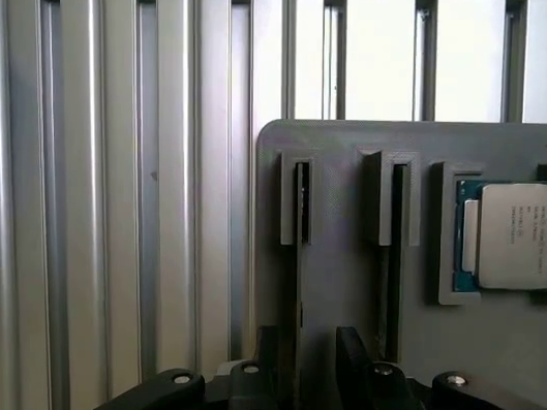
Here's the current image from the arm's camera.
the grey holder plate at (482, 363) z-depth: 6.8 inches
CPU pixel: (523, 234)
